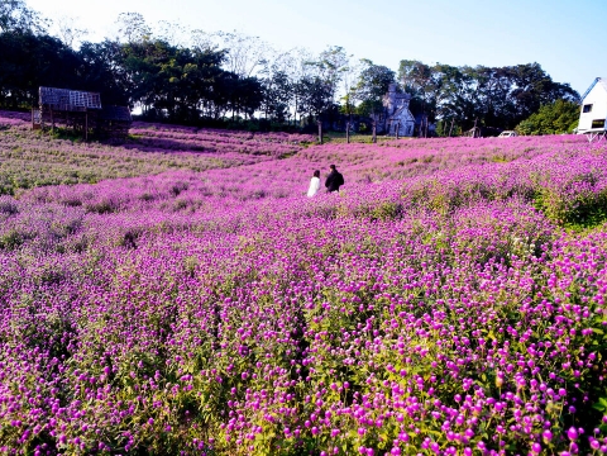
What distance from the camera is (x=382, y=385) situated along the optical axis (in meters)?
3.19

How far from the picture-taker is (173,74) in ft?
204

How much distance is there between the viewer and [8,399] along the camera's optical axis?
3225mm

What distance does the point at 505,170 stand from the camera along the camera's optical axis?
10.5 meters

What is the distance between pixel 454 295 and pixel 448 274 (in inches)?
25.4

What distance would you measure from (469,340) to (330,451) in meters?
1.44

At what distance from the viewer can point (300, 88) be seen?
7563cm

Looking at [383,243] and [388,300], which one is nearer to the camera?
[388,300]

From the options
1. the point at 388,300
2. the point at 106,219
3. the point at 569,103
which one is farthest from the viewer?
the point at 569,103

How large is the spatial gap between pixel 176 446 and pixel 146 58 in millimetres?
70527

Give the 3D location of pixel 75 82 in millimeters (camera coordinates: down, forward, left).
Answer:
(-20407, 57008, 32184)

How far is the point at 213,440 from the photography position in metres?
3.12

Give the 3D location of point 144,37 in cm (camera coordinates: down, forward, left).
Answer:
(-3329, 7138, 2779)

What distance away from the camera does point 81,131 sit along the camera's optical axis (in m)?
37.8

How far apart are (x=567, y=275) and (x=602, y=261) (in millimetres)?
786

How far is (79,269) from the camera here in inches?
261

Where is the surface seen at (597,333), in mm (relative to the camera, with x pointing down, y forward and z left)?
(761, 3114, -2113)

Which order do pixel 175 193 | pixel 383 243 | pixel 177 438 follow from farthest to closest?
pixel 175 193 > pixel 383 243 > pixel 177 438

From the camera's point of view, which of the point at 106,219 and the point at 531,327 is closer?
the point at 531,327

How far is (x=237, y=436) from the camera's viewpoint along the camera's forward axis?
3363 mm

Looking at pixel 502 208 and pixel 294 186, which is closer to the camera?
pixel 502 208

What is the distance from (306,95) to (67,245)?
71848mm

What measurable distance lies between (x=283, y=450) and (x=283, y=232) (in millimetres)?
4717
